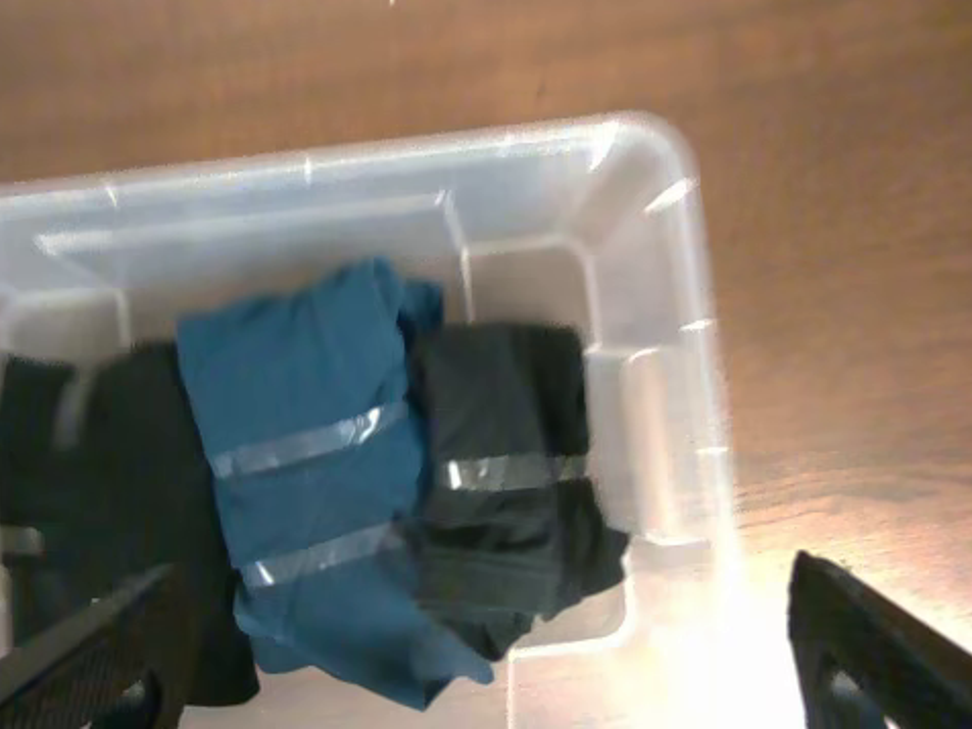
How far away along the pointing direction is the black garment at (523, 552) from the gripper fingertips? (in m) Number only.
0.177
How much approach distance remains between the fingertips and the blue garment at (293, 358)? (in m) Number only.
0.214
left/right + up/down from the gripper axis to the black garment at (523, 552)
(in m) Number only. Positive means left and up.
[-0.026, -0.144]
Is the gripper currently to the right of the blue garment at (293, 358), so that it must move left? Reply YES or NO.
YES
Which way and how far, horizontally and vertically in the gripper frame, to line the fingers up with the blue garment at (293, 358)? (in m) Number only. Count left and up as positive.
[0.083, -0.059]
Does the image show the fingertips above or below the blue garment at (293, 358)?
below
